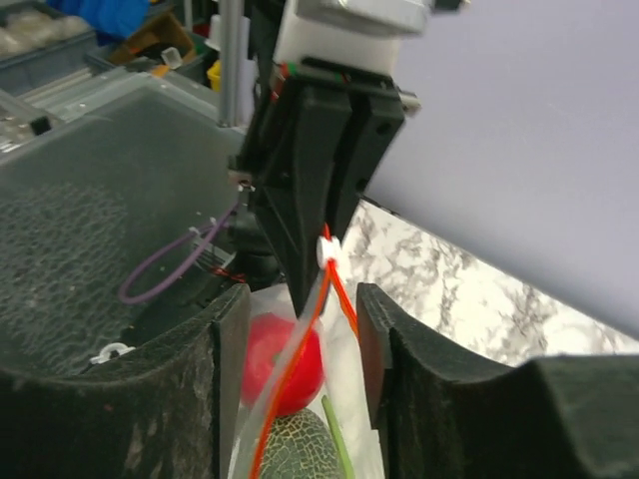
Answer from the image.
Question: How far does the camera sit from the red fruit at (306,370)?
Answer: 30.2 cm

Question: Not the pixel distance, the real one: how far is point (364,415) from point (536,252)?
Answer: 41.4 cm

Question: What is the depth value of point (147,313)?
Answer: 50.0 cm

